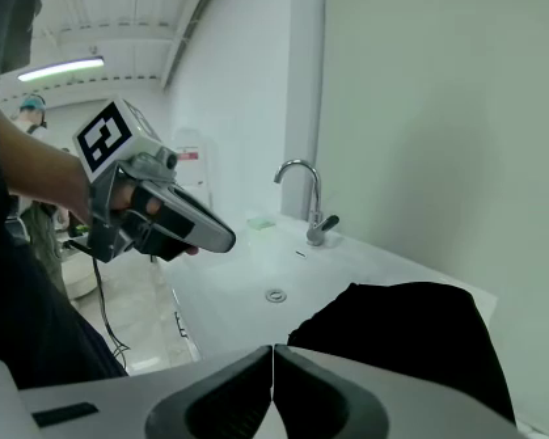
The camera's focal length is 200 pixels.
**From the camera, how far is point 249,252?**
77.4 centimetres

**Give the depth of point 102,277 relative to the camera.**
156.1 centimetres

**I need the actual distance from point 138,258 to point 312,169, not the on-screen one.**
225.7 centimetres

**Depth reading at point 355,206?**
69.0 centimetres

